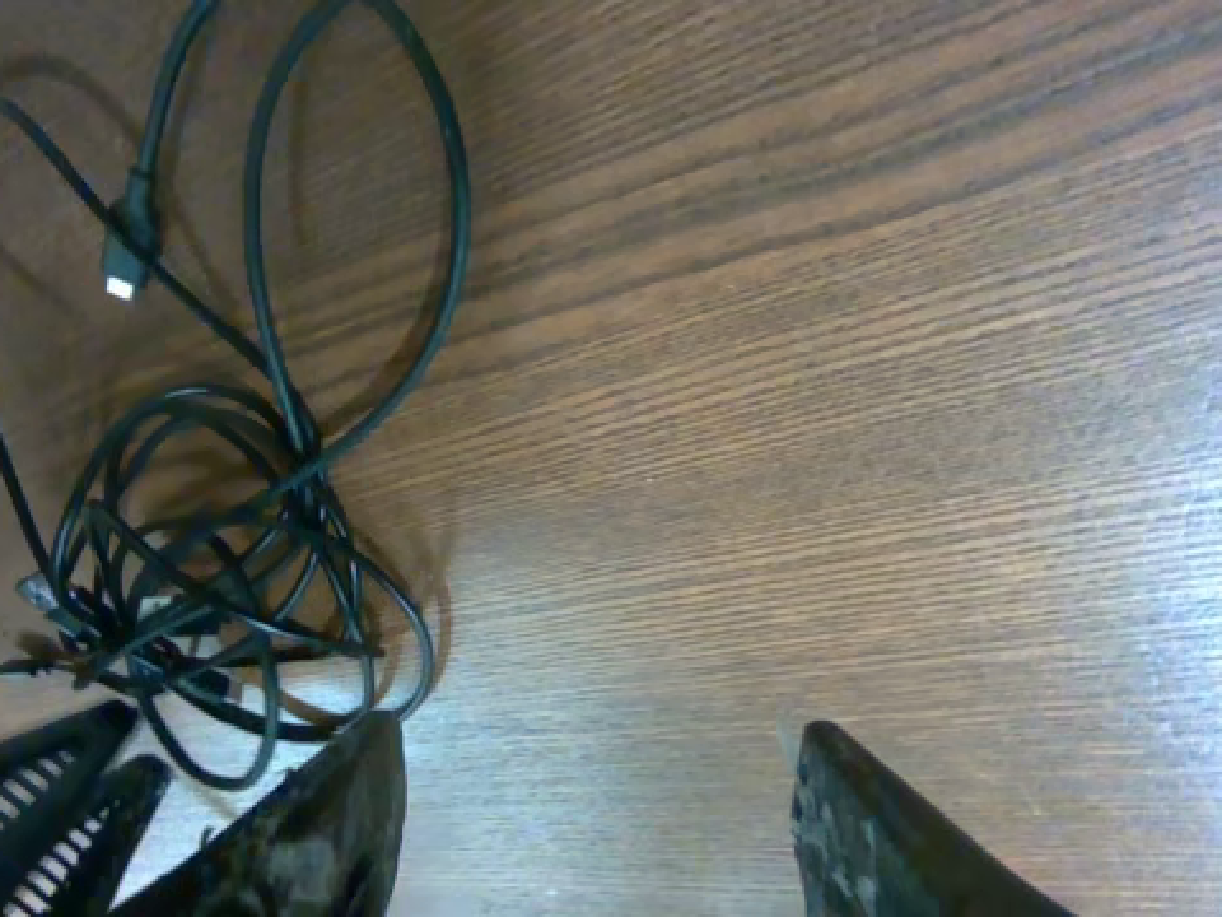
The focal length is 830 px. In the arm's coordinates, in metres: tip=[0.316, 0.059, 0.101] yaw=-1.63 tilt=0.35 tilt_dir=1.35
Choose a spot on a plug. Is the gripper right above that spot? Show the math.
Plug: at (136, 207)
Where the gripper would land: (771, 443)
Gap right in the picture ≈ -0.177 m
Gap up in the picture ≈ 0.049 m
Picture right, in the arm's axes = (cos(yaw), sin(yaw)) = (cos(-1.63), sin(-1.63)) = (-0.059, -0.998)
Picture up, in the arm's axes = (-sin(yaw), cos(yaw)) = (0.998, -0.059)
Move = gap right × picture right + gap up × picture up = -0.177 × (-0.059, -0.998) + 0.049 × (0.998, -0.059) = (0.059, 0.174) m
New position = tip + move = (0.316, 0.059) + (0.059, 0.174) = (0.375, 0.233) m
Distance to move = √(0.059² + 0.174²) = 0.184 m
Lined up (within 0.02 m)? 0.184 ≥ 0.02, so no
